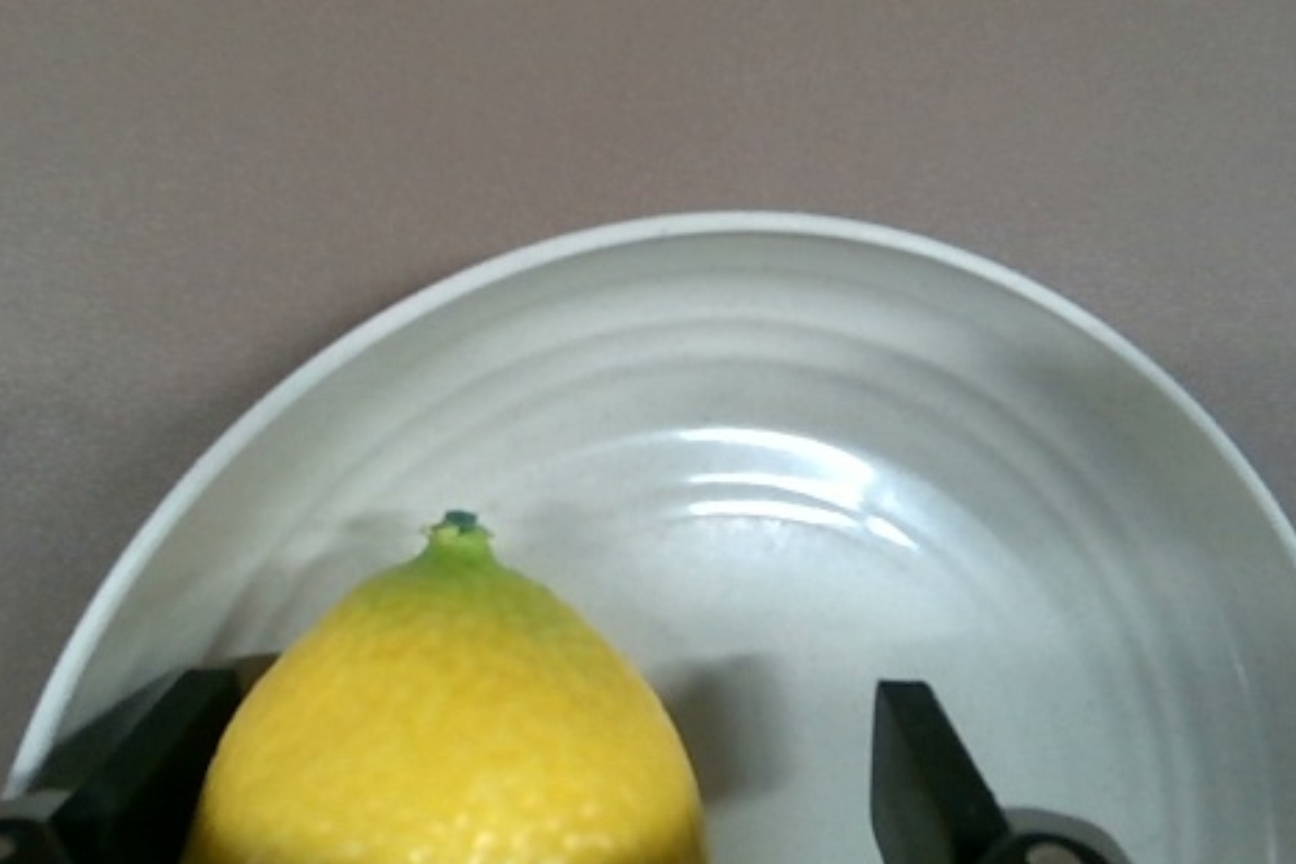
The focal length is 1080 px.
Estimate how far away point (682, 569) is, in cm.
16.2
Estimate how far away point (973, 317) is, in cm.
15.8
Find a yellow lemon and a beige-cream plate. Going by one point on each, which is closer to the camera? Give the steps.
Yellow lemon: at (447, 782), depth ≈ 10.9 cm
Beige-cream plate: at (981, 480), depth ≈ 16.7 cm
Depths: 10.9 < 16.7
Answer: yellow lemon
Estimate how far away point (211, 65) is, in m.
0.161
